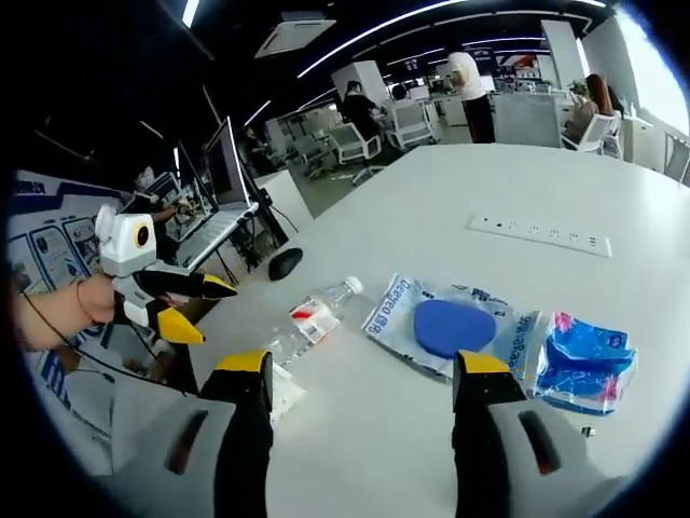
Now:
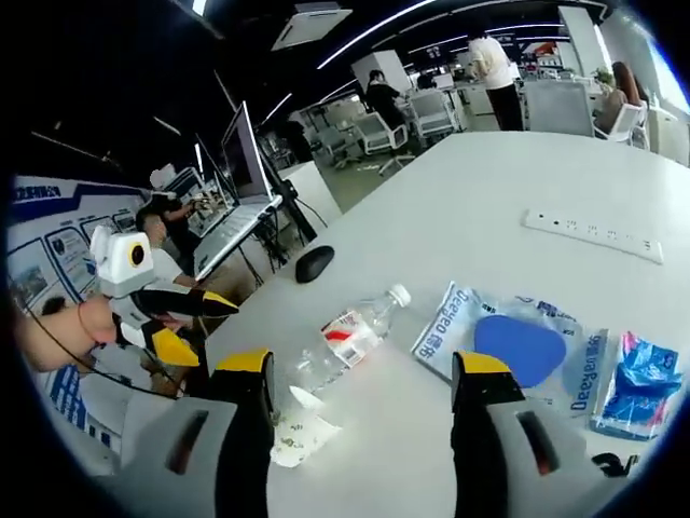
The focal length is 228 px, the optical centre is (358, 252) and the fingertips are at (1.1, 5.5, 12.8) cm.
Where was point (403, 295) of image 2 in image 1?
[356, 284]
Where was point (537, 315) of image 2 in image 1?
[470, 300]
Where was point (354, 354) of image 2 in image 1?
[315, 331]
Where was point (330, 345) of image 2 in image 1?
[296, 324]
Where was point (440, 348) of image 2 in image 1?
[386, 326]
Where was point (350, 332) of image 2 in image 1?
[312, 312]
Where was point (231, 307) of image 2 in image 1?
[228, 288]
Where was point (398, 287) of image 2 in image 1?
[352, 278]
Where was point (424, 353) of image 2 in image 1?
[372, 330]
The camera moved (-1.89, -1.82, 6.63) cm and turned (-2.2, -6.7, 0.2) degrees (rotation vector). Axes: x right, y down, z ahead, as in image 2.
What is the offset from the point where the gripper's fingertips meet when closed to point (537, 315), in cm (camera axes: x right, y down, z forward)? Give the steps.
Match in image 1: (470, 300)
Lens distortion: too large to triangulate
Estimated depth: about 18.6 cm
Right of the camera: about 19.8 cm
Down from the camera: about 7.0 cm
From the fingertips = (right, down, depth) - fingertips = (19.8, 7.0, 18.6) - (1.1, 5.5, 12.8) = (18.7, 1.5, 5.8) cm
Would closing now pinch that exact spot? no
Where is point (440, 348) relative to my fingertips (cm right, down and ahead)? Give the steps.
Match in image 1: (386, 326)
Lens distortion: too large to triangulate
Estimated depth: about 22.2 cm
Right of the camera: about 9.0 cm
Down from the camera: about 10.5 cm
From the fingertips = (right, down, depth) - fingertips = (9.0, 10.5, 22.2) - (1.1, 5.5, 12.8) = (7.9, 5.0, 9.4) cm
Would closing now pinch that exact spot? no
